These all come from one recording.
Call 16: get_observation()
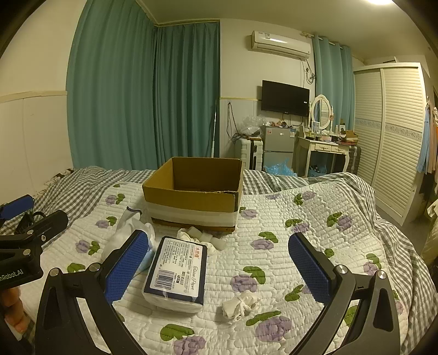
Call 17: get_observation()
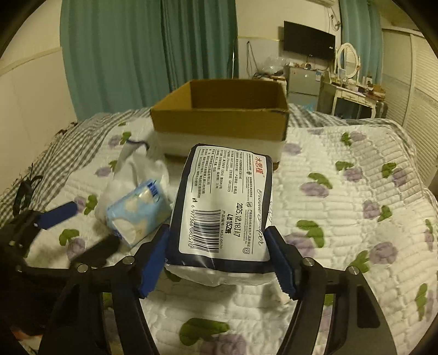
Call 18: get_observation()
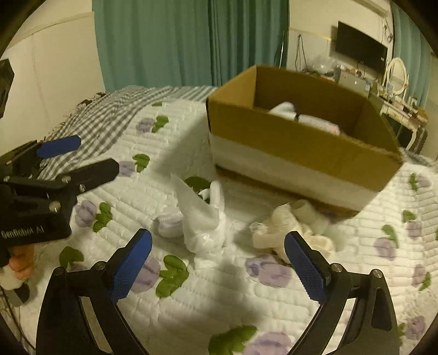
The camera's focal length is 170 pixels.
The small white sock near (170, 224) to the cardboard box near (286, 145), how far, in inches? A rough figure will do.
5
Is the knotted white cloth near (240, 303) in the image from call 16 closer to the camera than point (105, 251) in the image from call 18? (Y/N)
N.
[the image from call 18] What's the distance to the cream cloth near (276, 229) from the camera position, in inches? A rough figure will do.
5
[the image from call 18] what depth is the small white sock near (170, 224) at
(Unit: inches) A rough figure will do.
6
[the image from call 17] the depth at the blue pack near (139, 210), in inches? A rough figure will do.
5
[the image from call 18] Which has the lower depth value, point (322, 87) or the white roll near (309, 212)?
white roll near (309, 212)
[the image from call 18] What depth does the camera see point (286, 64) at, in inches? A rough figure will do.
54
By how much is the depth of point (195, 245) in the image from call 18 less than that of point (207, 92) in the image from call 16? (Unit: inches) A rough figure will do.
72
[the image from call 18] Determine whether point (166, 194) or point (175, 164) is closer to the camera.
point (166, 194)
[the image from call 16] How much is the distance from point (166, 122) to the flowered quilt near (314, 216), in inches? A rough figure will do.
83
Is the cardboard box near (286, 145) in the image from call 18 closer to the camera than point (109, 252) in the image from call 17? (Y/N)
Y.
